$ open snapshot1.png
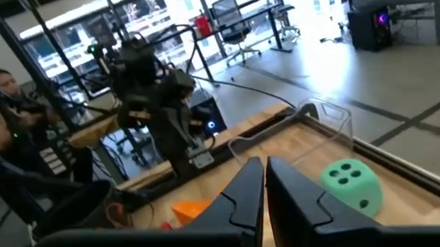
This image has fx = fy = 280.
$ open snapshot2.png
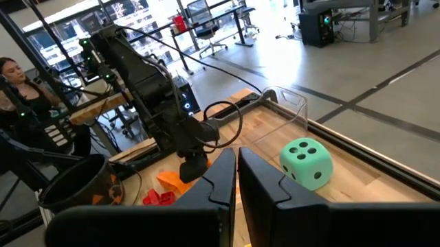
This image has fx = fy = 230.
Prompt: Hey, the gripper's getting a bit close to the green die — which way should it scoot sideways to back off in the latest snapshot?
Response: left

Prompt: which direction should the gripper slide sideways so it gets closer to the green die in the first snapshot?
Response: right

